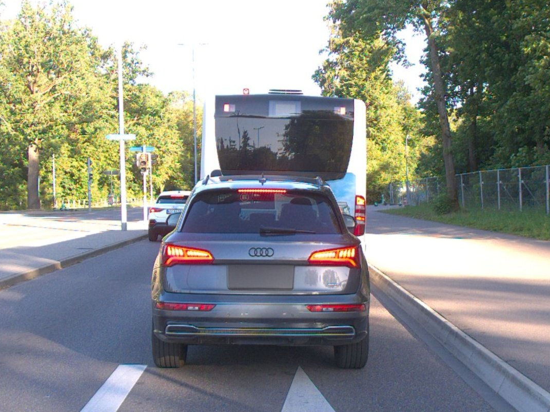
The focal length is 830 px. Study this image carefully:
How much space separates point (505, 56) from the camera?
3899cm

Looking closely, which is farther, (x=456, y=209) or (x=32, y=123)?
(x=32, y=123)

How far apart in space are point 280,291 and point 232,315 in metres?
0.42

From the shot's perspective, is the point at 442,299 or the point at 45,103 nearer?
the point at 442,299

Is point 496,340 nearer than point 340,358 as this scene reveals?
No

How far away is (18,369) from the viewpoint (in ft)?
23.3

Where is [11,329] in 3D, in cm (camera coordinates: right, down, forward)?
(-293, 131, 928)

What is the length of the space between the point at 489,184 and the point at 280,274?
3550 centimetres

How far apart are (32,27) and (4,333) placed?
59.8 m

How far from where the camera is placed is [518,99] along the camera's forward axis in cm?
3577

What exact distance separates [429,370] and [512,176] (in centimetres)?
3411

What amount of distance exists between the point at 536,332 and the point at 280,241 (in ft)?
9.60

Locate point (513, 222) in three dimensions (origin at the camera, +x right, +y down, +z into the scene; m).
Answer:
(7.64, 0.50, 26.45)

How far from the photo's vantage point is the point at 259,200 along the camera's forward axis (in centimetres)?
690

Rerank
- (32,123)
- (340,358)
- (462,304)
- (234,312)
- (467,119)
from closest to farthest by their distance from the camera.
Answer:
(234,312)
(340,358)
(462,304)
(467,119)
(32,123)

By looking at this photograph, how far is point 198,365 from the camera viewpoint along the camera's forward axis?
6.90 meters

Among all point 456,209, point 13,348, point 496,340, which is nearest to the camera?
point 496,340

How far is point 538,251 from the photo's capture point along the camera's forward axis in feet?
56.1

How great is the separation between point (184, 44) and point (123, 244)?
41.3 m

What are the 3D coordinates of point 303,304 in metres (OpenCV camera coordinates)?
(0.23, 0.73, 6.49)

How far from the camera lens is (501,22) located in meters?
38.4

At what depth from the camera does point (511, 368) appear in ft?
21.4

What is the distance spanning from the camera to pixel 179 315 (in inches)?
260
